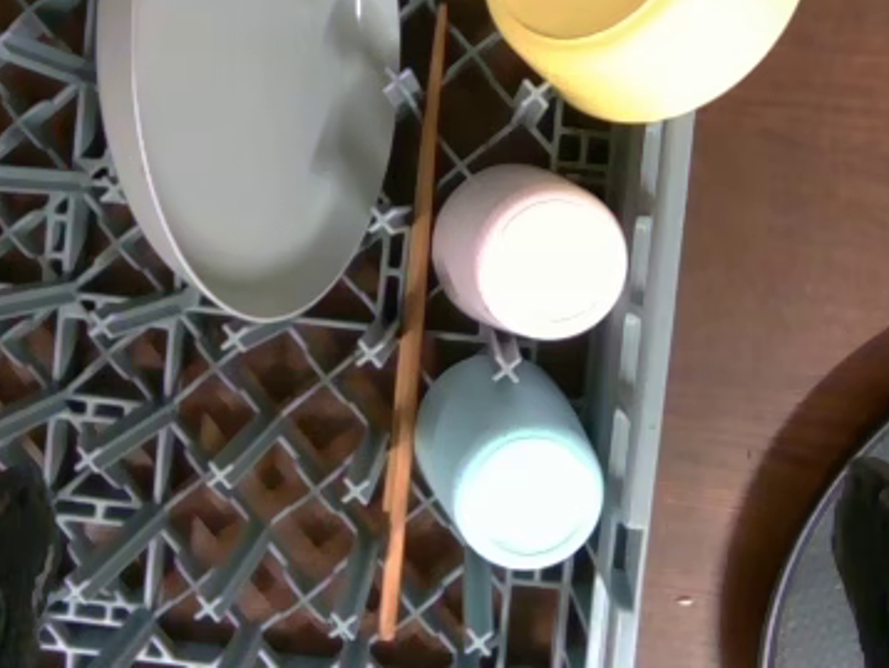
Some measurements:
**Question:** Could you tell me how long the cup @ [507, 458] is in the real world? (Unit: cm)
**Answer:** 9.3 cm

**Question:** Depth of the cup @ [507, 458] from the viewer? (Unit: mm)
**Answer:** 295 mm

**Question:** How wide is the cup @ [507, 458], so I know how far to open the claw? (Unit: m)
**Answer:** 0.062 m

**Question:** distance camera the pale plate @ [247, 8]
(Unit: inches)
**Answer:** 11.5 in

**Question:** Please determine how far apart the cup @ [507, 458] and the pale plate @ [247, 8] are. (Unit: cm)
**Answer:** 18.9 cm

